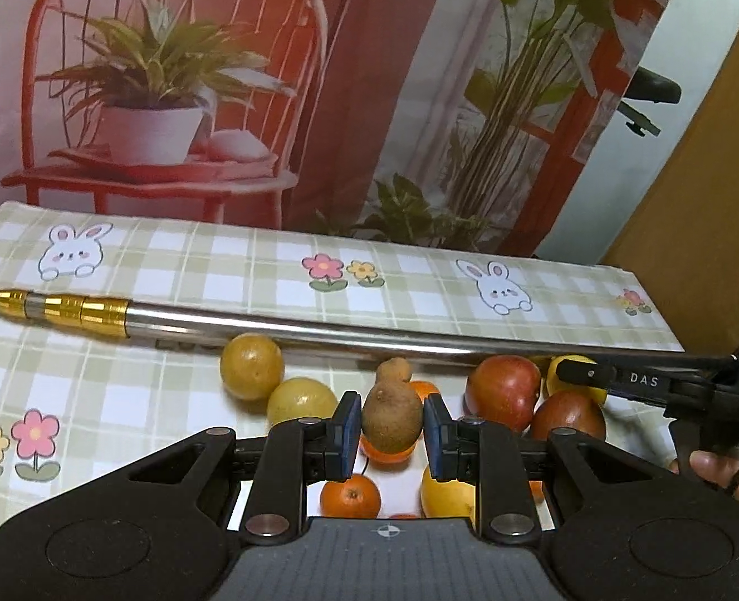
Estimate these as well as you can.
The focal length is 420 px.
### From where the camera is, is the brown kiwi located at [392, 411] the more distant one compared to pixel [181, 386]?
No

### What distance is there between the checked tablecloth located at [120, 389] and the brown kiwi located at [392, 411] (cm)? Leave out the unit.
21.6

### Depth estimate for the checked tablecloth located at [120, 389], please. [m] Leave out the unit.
0.249

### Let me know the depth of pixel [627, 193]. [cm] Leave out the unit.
97.5

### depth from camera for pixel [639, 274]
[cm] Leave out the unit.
57.4

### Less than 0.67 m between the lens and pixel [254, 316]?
Yes

